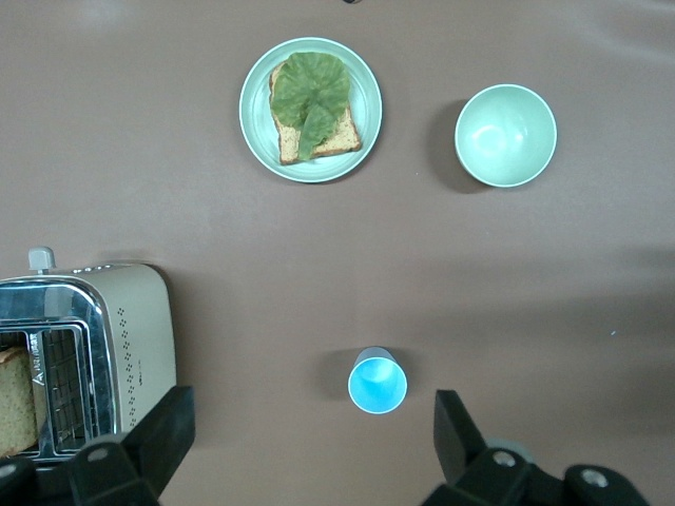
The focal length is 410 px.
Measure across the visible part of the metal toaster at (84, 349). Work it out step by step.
Actual size ~ 17.1 cm
Edges: (31, 359), (172, 335)
Size in the image = sqrt((172 - 31)**2 + (359 - 335)**2) = 143 px
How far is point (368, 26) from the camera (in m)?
0.584
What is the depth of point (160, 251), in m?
0.609
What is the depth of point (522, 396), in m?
0.622
